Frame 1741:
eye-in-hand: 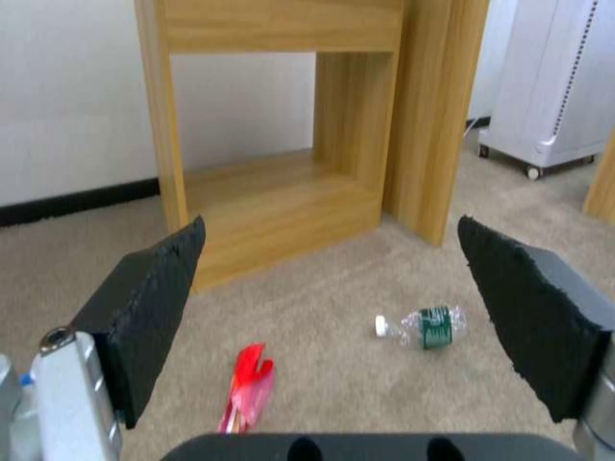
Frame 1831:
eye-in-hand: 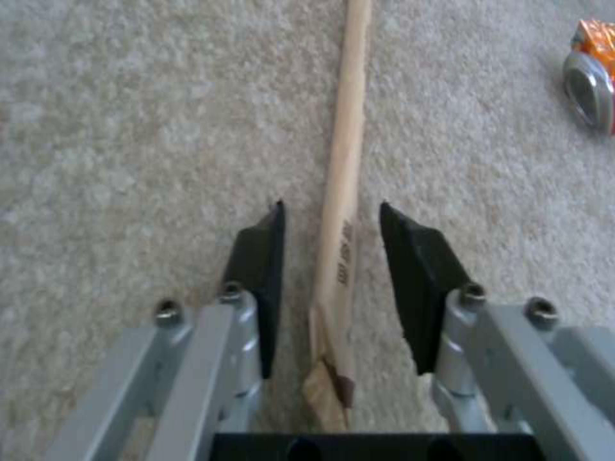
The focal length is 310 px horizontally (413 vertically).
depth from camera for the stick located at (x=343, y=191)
5 inches
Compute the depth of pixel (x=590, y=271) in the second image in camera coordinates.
7 inches
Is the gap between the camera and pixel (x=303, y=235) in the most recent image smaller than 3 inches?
no
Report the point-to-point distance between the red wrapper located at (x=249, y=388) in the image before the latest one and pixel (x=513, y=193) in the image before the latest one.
46 inches
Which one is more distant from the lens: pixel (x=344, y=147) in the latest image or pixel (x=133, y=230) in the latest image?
pixel (x=344, y=147) in the latest image
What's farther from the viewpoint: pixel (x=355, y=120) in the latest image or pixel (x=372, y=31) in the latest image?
pixel (x=372, y=31) in the latest image
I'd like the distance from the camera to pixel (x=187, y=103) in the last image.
5 inches
